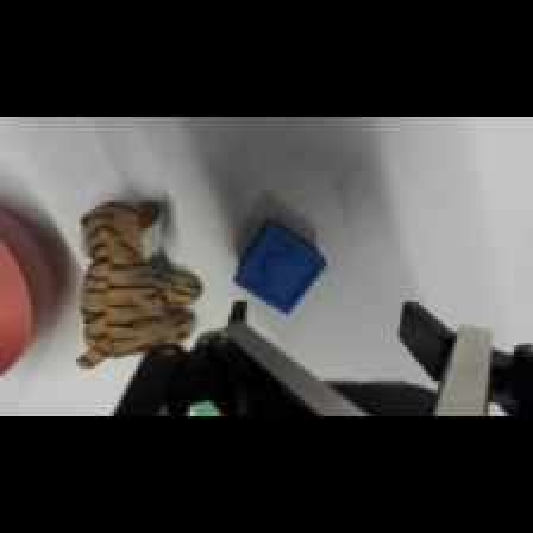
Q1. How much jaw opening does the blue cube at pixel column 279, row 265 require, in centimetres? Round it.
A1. 6 centimetres

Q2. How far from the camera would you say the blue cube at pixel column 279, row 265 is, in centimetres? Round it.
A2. 23 centimetres

